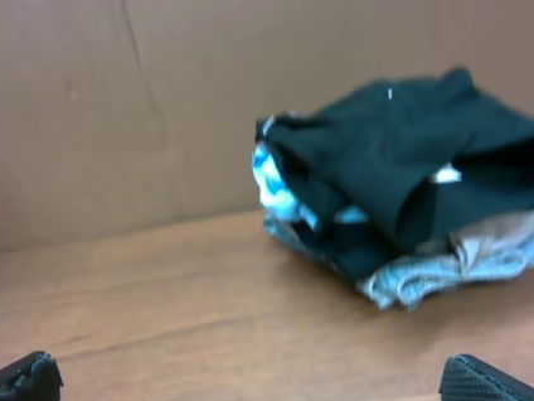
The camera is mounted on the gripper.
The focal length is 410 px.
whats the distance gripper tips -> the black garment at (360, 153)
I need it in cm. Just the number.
26.1

